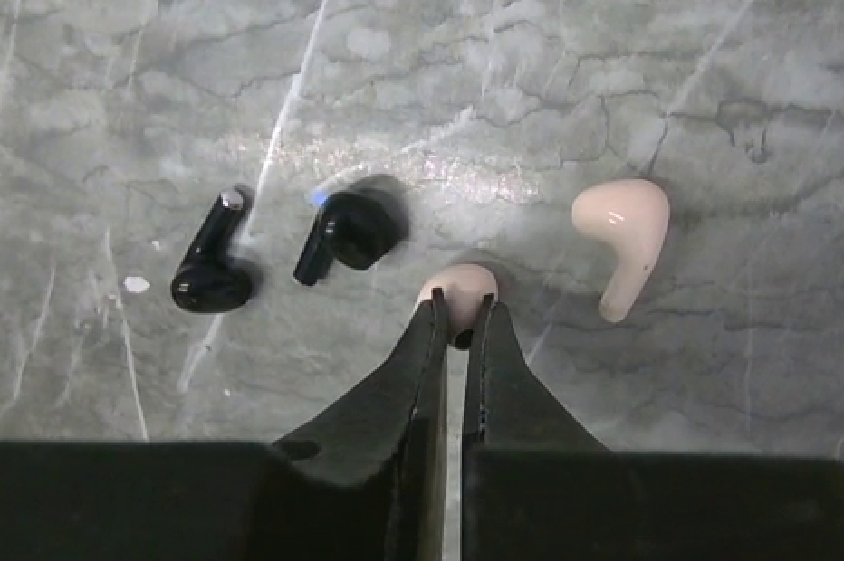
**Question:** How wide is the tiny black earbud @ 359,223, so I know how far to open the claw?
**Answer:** 1.7 centimetres.

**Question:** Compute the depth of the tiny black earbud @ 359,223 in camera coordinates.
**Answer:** 15.4 centimetres.

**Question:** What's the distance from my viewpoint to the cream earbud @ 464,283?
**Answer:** 15.4 centimetres.

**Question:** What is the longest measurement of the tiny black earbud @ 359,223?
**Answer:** 2.5 centimetres.

